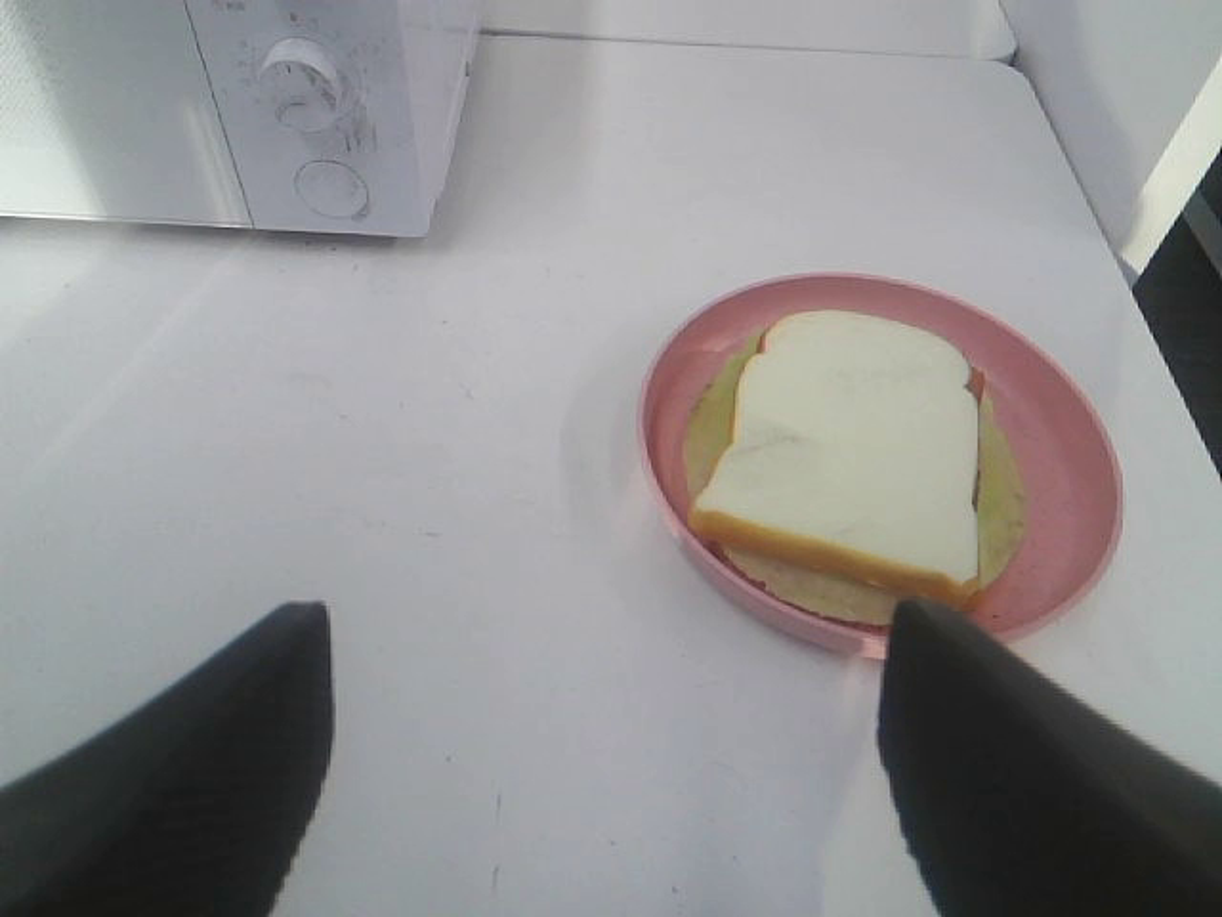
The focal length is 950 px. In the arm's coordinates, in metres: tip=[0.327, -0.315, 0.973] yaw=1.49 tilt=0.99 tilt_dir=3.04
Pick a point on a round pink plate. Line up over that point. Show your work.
Round pink plate: pixel (1083, 453)
Where the gripper would land: below the image
Gap right in the image ~ 0.225 m
Gap up in the image ~ 0.190 m
Image right, in the arm's axes = (cos(yaw), sin(yaw)) = (cos(1.49), sin(1.49)) = (0.081, 0.997)
Image up, in the arm's axes = (-sin(yaw), cos(yaw)) = (-0.997, 0.081)
Move = gap right * image right + gap up * image up = 0.225 * (0.081, 0.997) + 0.190 * (-0.997, 0.081) = (-0.171, 0.240) m
Target = tip + move = (0.327, -0.315) + (-0.171, 0.240) = (0.156, -0.075) m
Length of the move = sqrt((-0.171)**2 + 0.240**2) = 0.295 m
Lined up before moving (within 0.02 m)? 0.295 >= 0.02, so no
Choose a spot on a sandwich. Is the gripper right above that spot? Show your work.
Sandwich: pixel (860, 449)
Where the gripper would land: below the image
Gap right in the image ~ 0.116 m
Gap up in the image ~ 0.173 m
Image right, in the arm's axes = (cos(yaw), sin(yaw)) = (cos(1.49), sin(1.49)) = (0.081, 0.997)
Image up, in the arm's axes = (-sin(yaw), cos(yaw)) = (-0.997, 0.081)
Move = gap right * image right + gap up * image up = 0.116 * (0.081, 0.997) + 0.173 * (-0.997, 0.081) = (-0.163, 0.130) m
Target = tip + move = (0.327, -0.315) + (-0.163, 0.130) = (0.164, -0.185) m
Length of the move = sqrt((-0.163)**2 + 0.130**2) = 0.208 m
Lined up (within 0.02 m)? 0.208 >= 0.02, so no
